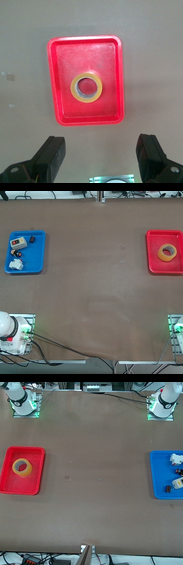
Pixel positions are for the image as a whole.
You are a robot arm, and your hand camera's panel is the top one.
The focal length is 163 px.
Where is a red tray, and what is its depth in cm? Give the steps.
Location: (63, 69)
Opposite edges: (84, 36), (87, 124)
Size in the image = √((87 − 84)² + (124 − 36)²) = 88 px
Actual size ≈ 33.0 cm
Depth = focal length × actual size / size in the image = 163 × 33.0 / 88 = 61.1 cm
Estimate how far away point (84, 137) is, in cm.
67.2
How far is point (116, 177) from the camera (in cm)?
71.4
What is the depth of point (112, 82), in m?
0.624
